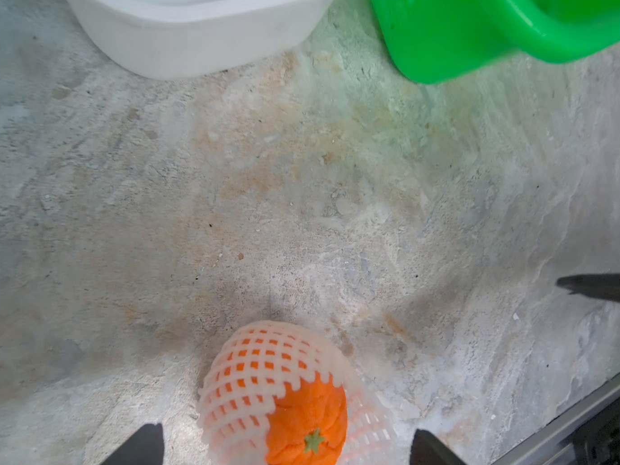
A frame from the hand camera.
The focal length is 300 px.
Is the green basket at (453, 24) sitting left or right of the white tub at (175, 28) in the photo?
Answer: right
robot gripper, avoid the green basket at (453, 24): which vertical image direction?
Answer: down
